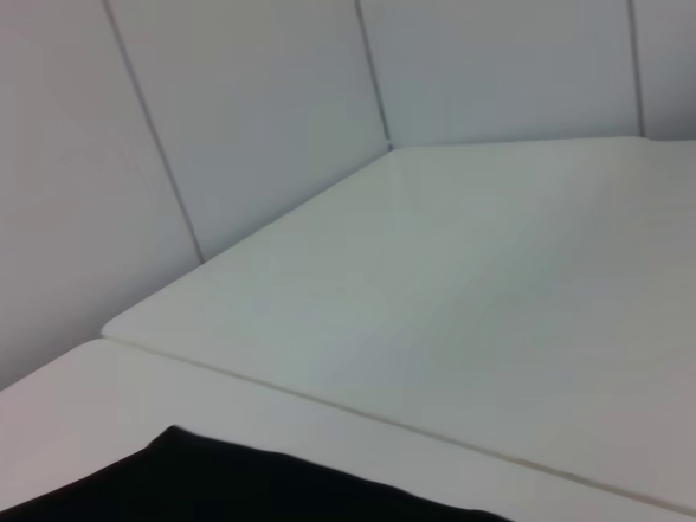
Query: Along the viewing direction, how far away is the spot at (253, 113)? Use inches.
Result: 38 inches
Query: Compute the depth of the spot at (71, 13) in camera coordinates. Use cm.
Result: 78 centimetres
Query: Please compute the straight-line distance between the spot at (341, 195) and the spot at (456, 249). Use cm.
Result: 31 centimetres
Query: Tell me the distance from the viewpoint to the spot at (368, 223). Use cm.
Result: 89 centimetres
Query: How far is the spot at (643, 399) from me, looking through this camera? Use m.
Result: 0.46 metres
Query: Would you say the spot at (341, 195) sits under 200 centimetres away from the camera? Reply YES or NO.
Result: YES
